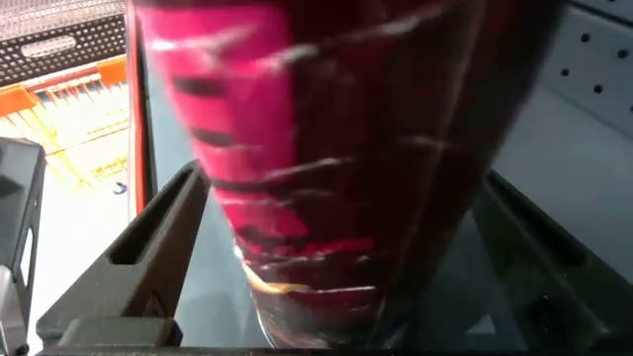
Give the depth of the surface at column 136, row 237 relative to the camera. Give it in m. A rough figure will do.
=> 0.08m
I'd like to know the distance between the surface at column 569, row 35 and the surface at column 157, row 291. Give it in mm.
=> 301mm
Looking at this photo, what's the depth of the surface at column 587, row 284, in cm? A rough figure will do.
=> 7cm
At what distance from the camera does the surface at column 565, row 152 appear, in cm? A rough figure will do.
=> 24cm
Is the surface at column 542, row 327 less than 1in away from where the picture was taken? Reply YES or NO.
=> NO
